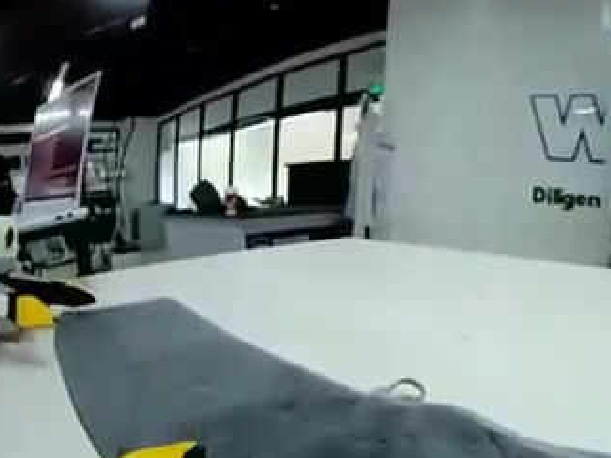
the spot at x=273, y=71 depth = 507 cm.
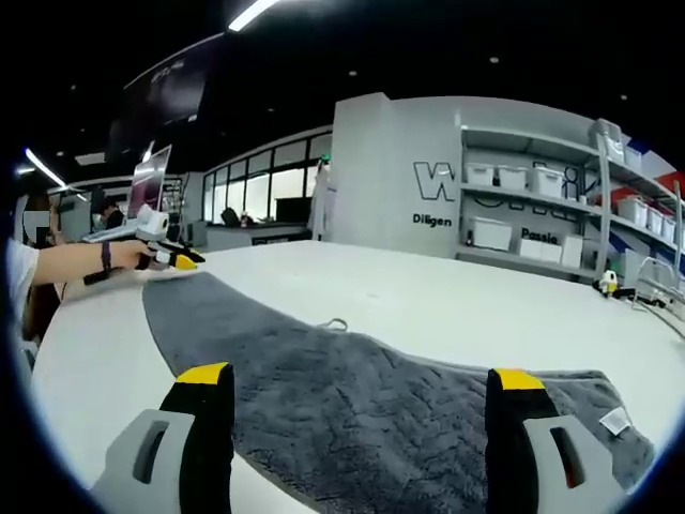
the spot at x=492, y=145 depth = 180 cm.
